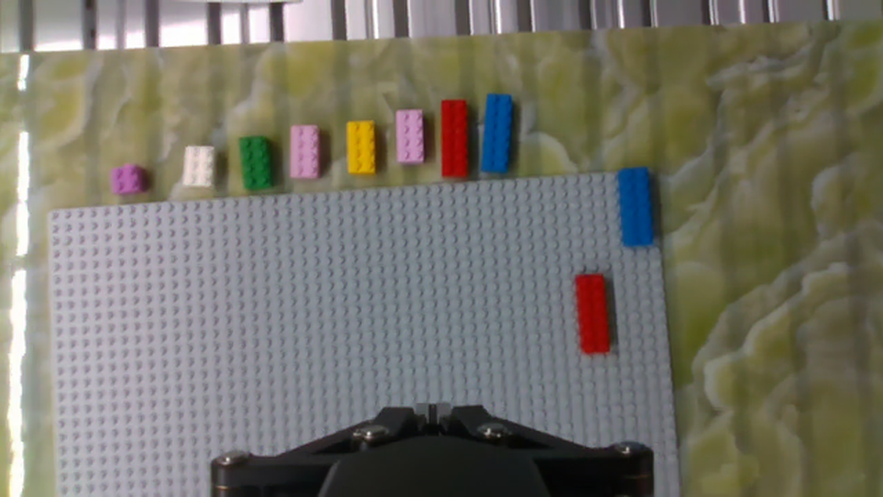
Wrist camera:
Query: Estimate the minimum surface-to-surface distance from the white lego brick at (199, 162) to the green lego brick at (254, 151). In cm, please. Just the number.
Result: 1.7
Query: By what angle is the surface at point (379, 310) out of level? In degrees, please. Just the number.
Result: 2
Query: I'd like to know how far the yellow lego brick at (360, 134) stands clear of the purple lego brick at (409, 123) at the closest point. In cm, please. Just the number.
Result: 1.4
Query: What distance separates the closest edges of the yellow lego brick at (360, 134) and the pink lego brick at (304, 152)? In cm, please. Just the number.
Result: 1.9
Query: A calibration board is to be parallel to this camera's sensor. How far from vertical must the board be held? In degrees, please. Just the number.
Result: 87
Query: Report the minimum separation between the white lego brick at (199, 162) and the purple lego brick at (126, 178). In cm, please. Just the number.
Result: 2.6
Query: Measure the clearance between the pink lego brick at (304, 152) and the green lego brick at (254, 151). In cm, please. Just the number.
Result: 1.2
